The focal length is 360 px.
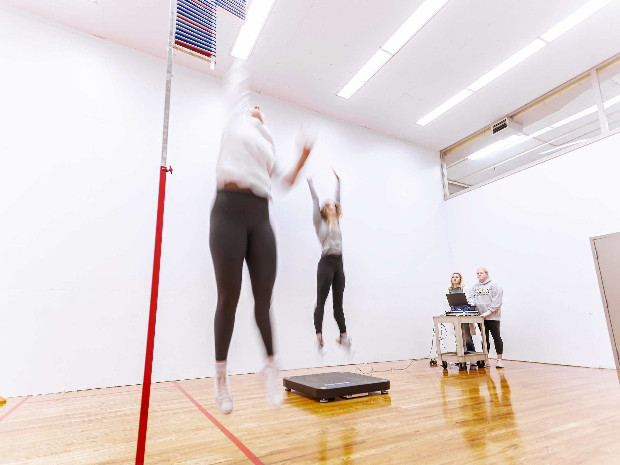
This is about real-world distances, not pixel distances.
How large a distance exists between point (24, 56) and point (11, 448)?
4.42m

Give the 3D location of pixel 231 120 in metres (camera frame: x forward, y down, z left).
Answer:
(1.69, -0.52, 0.36)

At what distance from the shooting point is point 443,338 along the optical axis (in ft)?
21.2

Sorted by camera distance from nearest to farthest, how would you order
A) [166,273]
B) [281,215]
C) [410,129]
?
[166,273] < [281,215] < [410,129]

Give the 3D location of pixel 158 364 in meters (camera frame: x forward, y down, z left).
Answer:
(4.33, 1.56, 1.80)

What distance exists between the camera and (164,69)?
17.1ft

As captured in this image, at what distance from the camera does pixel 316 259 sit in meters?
5.62

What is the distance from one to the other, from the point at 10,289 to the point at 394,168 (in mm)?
6012

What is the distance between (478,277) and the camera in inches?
222

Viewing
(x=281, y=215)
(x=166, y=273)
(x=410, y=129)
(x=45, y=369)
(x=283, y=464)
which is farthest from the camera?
(x=410, y=129)

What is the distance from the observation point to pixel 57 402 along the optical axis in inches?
132

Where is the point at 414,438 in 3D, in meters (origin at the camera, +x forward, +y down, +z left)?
(2.03, 1.19, -0.60)

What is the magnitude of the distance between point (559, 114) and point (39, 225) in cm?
773

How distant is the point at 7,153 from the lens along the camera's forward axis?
414 cm

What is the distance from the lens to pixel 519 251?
19.6ft

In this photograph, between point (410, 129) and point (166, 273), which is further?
point (410, 129)

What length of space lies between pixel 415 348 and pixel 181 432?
4.87 meters

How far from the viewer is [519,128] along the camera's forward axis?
20.9ft

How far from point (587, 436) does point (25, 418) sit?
3.81 meters

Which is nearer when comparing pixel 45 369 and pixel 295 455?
pixel 295 455

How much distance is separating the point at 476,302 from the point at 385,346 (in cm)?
165

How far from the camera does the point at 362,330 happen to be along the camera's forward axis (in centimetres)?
581

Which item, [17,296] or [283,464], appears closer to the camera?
[283,464]
